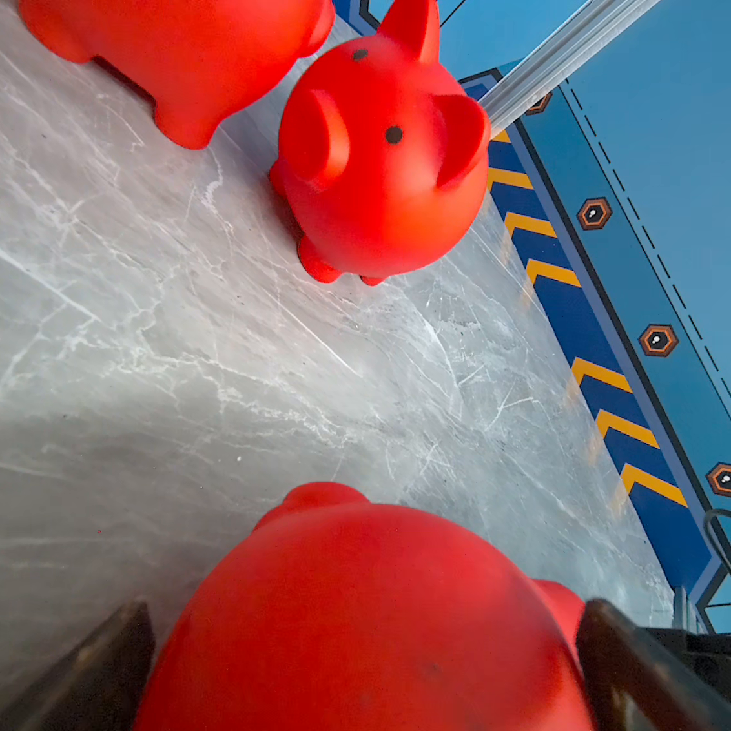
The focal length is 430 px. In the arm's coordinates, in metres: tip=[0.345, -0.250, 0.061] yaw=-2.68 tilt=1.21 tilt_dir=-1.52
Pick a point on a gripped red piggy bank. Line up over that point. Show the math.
Gripped red piggy bank: pixel (378, 173)
Going straight down, the gripper lands at: (368, 626)
Gap right in the image: about 0.005 m
Gap up in the image: about 0.155 m
Image right, in the arm's axes = (cos(yaw), sin(yaw)) = (cos(-2.68), sin(-2.68)) = (-0.895, -0.445)
Image up, in the arm's axes = (-sin(yaw), cos(yaw)) = (0.445, -0.895)
Move = gap right * image right + gap up * image up = 0.005 * (-0.895, -0.445) + 0.155 * (0.445, -0.895) = (0.065, -0.141) m
Target = tip + move = (0.345, -0.250) + (0.065, -0.141) = (0.410, -0.391) m
Distance to move = sqrt(0.065^2 + (-0.141)^2) = 0.155 m
Already lined up (within 0.02 m)? 0.155 >= 0.02, so no
